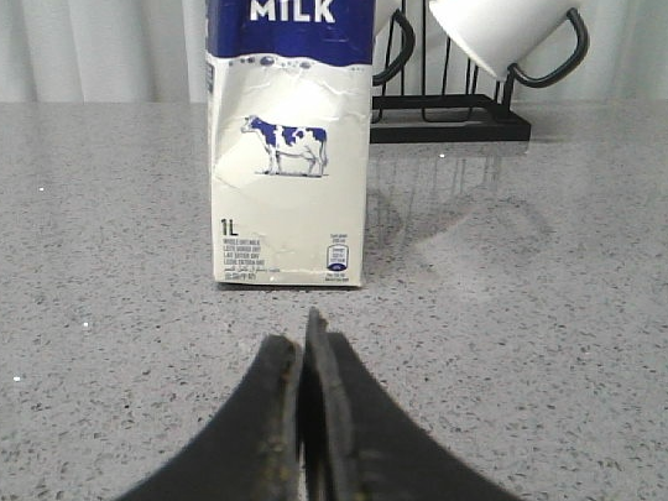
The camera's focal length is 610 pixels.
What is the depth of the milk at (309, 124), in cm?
26.9
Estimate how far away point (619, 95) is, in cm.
69.4
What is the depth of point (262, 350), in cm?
10.5
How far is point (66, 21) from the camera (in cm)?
65.0
